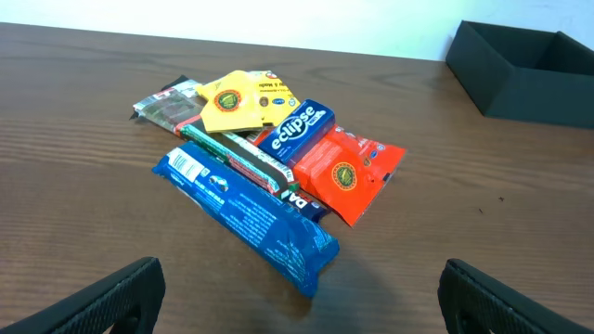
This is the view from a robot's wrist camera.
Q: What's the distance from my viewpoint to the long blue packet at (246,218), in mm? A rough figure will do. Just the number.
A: 237
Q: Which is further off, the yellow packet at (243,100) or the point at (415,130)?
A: point at (415,130)
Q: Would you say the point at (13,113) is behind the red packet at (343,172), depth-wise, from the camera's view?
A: Yes.
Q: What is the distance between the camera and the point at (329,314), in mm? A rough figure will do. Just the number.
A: 223
